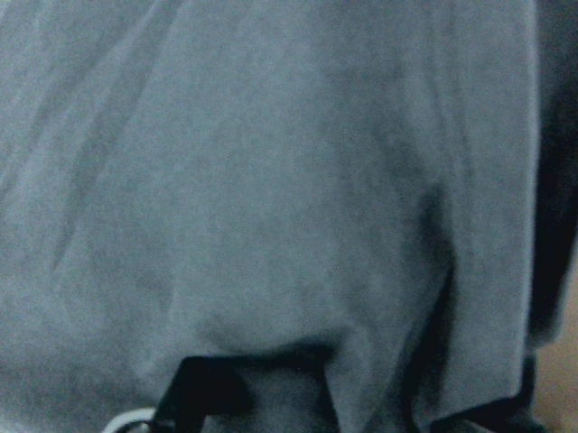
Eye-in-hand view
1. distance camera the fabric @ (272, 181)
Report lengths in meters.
Roughly 0.137 meters.
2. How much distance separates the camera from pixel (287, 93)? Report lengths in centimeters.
It's roughly 13.2 centimeters from the lens.
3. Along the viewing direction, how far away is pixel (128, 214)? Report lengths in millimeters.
Maybe 167 millimeters.
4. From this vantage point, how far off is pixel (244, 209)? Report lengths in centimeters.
It's 14.2 centimeters away.
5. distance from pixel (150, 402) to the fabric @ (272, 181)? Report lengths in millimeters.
approx 103 millimeters
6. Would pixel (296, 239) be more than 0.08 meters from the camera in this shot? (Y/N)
Y
